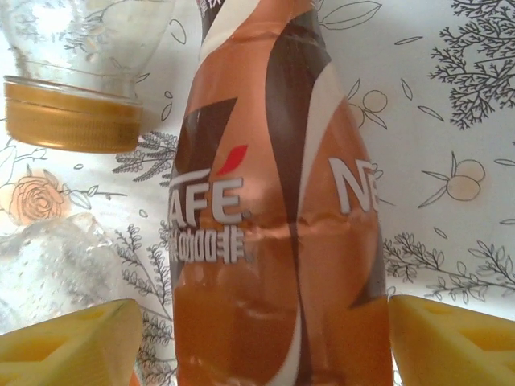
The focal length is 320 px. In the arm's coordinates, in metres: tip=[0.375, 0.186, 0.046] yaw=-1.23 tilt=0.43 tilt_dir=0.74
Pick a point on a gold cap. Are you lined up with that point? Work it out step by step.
Gold cap: pixel (49, 118)
Where the gripper would land: (263, 312)
Gap right in the picture ≈ -0.062 m
Gap up in the picture ≈ 0.059 m
Picture right, in the arm's axes = (cos(yaw), sin(yaw)) = (cos(-1.23), sin(-1.23)) = (0.334, -0.942)
Picture up, in the arm's axes = (-sin(yaw), cos(yaw)) = (0.942, 0.334)
Move = gap right · picture right + gap up · picture up = -0.062 · (0.334, -0.942) + 0.059 · (0.942, 0.334) = (0.035, 0.078) m
New position = tip + move = (0.375, 0.186) + (0.035, 0.078) = (0.410, 0.264) m
Distance to move = √(0.035² + 0.078²) = 0.085 m
Lined up (within 0.02 m)? 0.085 ≥ 0.02, so no
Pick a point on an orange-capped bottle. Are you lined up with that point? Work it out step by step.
Orange-capped bottle: pixel (276, 245)
Where the gripper would land: (263, 312)
Gap right in the picture ≈ 0.007 m
Gap up in the picture ≈ 0.026 m
Picture right, in the arm's axes = (cos(yaw), sin(yaw)) = (cos(-1.23), sin(-1.23)) = (0.334, -0.942)
Picture up, in the arm's axes = (-sin(yaw), cos(yaw)) = (0.942, 0.334)
Move = gap right · picture right + gap up · picture up = 0.007 · (0.334, -0.942) + 0.026 · (0.942, 0.334) = (0.027, 0.002) m
New position = tip + move = (0.375, 0.186) + (0.027, 0.002) = (0.402, 0.188) m
Distance to move = √(0.027² + 0.002²) = 0.027 m
Lined up (within 0.02 m)? 0.027 ≥ 0.02, so no
